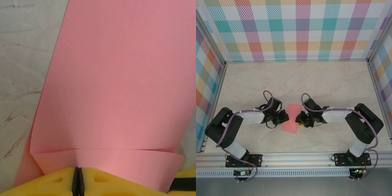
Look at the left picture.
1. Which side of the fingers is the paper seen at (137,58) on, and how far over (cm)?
right 2.5 centimeters
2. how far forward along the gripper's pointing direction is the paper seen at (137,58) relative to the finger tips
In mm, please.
24 millimeters
